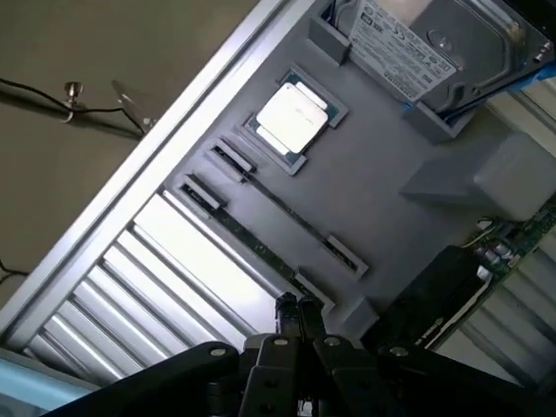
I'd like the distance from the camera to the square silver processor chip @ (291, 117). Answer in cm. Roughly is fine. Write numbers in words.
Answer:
Twenty-eight centimetres
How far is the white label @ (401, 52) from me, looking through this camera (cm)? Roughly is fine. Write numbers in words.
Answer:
Twenty-two centimetres
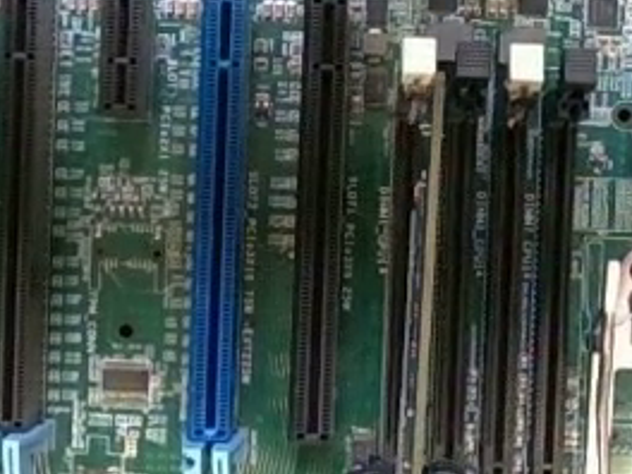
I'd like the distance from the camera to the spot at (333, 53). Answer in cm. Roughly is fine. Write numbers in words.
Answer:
Nineteen centimetres
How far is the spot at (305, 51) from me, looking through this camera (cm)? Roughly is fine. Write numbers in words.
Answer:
Nineteen centimetres
